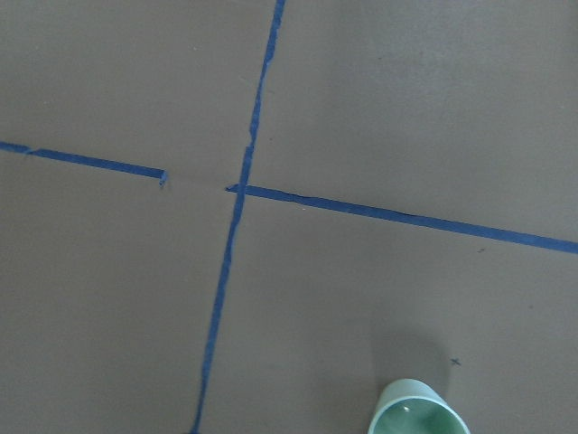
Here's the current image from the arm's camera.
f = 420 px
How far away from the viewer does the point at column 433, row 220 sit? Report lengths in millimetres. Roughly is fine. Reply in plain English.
I'd say 403mm.
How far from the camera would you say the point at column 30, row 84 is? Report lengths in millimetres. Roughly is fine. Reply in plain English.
Looks like 505mm.
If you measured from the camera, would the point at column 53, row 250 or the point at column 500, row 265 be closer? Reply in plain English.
Looks like the point at column 500, row 265.
